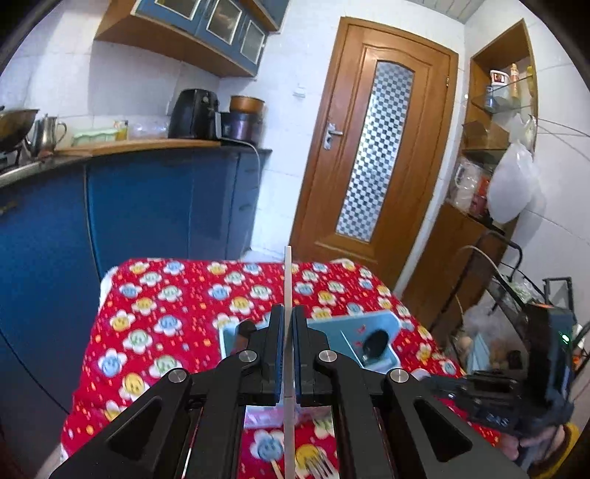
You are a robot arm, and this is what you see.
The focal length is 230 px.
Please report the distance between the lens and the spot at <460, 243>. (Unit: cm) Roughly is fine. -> Looks like 93 centimetres.
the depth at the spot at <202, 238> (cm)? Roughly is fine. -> Estimated at 106 centimetres.
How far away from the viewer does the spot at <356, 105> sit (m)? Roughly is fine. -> The depth is 1.20 metres.
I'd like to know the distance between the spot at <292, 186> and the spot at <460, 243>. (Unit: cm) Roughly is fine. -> It's about 111 centimetres.
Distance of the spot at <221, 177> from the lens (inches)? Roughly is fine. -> Its depth is about 40 inches.
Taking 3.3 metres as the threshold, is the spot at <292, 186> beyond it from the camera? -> no
